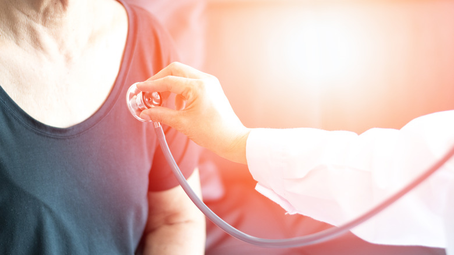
**Question:** I need the width of the stethoscope chest piece. (in centimetres)
**Answer:** 4.1 centimetres

**Question:** Depth reading at the stethoscope chest piece? (in centimetres)
**Answer:** 61.6 centimetres

